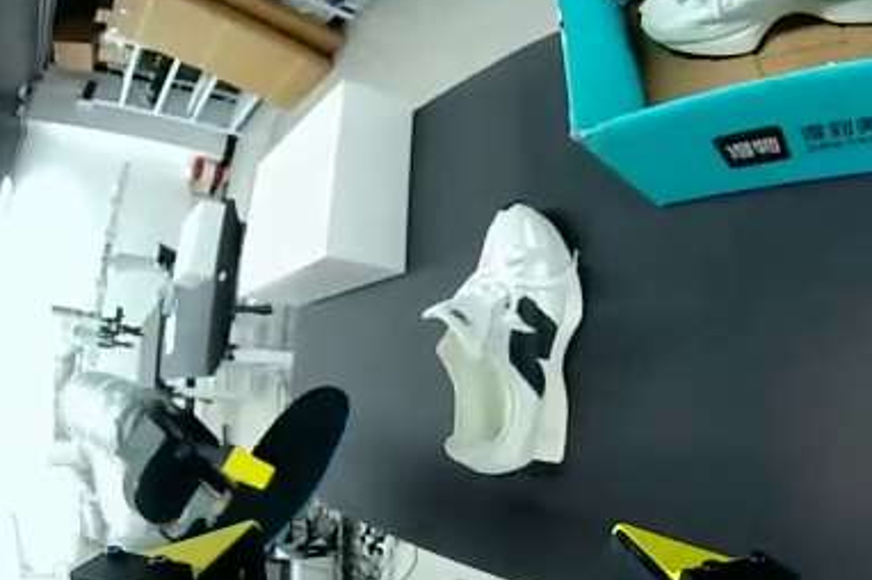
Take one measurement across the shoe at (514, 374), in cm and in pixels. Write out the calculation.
Actual size: about 26.0 cm
Edges: (489, 227), (529, 463)
Apparent size = sqrt((529 - 489)^2 + (463 - 227)^2) = 239 px
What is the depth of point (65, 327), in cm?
139.3
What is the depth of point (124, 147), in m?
3.779
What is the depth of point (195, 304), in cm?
187.1
